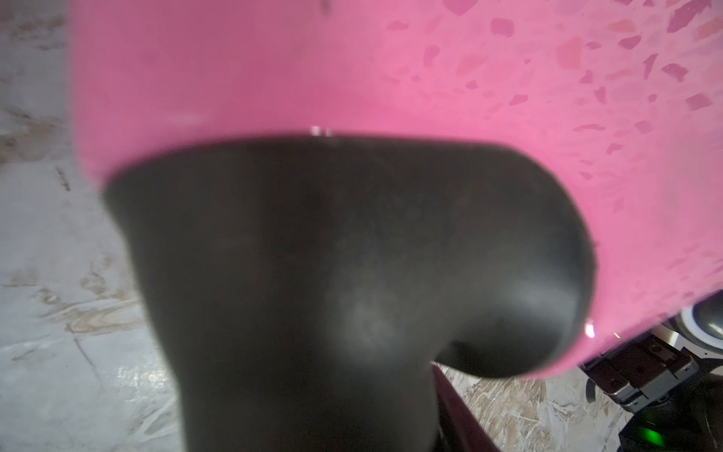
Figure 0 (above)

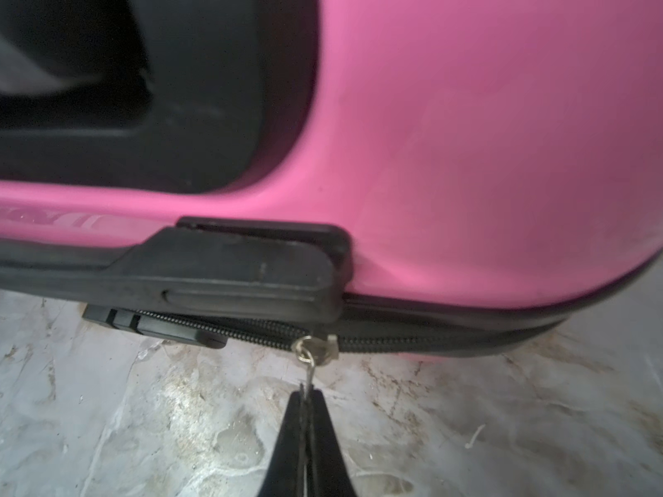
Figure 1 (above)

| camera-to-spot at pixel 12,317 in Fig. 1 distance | 25cm. |
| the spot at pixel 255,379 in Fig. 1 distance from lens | 21cm. |
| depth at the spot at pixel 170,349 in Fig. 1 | 22cm. |
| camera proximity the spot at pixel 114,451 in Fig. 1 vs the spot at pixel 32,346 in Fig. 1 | The spot at pixel 114,451 in Fig. 1. |
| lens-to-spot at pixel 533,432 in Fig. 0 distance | 41cm. |
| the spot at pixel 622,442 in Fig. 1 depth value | 18cm. |
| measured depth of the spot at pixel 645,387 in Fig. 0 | 21cm. |
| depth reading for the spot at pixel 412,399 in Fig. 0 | 6cm. |
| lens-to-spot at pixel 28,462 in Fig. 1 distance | 19cm. |
